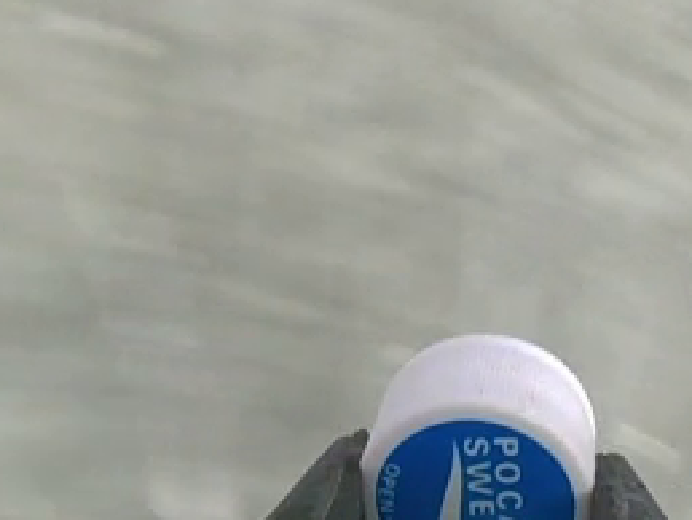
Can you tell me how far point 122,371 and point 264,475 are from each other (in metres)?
0.055

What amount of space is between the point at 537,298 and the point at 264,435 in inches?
4.32

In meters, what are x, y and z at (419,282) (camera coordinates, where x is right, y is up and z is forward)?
(0.025, -0.008, 0.356)

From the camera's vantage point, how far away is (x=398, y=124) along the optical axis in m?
0.351

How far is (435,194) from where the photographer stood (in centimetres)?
35.8

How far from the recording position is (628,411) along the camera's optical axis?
39.2 cm

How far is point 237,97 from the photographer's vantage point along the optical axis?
330 millimetres

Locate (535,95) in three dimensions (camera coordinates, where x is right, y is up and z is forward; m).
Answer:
(0.067, 0.058, 0.372)

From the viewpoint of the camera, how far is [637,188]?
1.282ft

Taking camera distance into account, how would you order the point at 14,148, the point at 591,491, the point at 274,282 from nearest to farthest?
1. the point at 591,491
2. the point at 14,148
3. the point at 274,282

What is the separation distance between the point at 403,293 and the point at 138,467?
3.93 inches

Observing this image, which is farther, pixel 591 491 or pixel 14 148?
pixel 14 148

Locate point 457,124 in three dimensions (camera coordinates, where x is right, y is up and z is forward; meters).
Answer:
(0.038, 0.046, 0.360)

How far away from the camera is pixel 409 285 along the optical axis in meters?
0.354

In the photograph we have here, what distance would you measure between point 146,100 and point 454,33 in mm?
105

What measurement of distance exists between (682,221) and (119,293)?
214mm

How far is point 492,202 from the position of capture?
14.42 inches

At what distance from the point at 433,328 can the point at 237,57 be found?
107mm

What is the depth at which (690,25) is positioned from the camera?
0.399m

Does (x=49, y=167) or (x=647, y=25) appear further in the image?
(x=647, y=25)

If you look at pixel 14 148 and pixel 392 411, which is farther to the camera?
pixel 14 148

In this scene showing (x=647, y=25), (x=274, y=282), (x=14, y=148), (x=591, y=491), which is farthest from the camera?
(x=647, y=25)

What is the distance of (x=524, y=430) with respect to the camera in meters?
0.123
